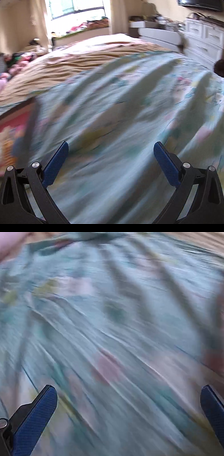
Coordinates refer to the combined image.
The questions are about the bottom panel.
1. what depth is the point at (x=140, y=331) at
Tell me briefly.
The camera is 7.3in from the point at (x=140, y=331).
2. I'm wondering how far the point at (x=204, y=295) is from the point at (x=59, y=344). Tell me briefly.
Around 7.9in, point to point.
3. Length of the straight line joining the point at (x=140, y=331) and the point at (x=38, y=260)? Tell me briefly.
That's roughly 9.6in.
4. How far away from the viewer does the point at (x=88, y=402) sit? Tell me briefly.
It's roughly 5.6in from the lens.
5. The point at (x=38, y=260): less than 25in from camera? (Y/N)
Y.
6. depth check: the point at (x=44, y=247) vs the point at (x=204, y=295), which is farther
Tell me briefly.
The point at (x=44, y=247), I'd say.
